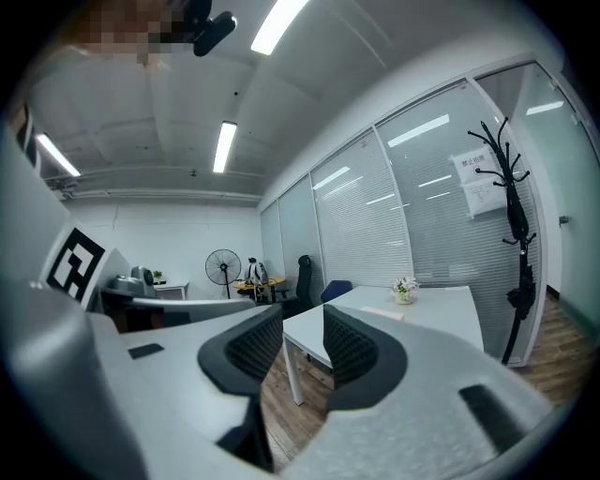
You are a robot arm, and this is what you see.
(1) What's the camera depth reading for the table at pixel (422, 309)?
Solution: 0.59 metres
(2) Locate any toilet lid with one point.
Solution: can't see any toilet lid
(3) If I drew a straight line from the surface at (305, 206) to the surface at (302, 227), how long would it be?
Solution: 0.32 metres
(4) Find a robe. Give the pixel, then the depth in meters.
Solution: not visible
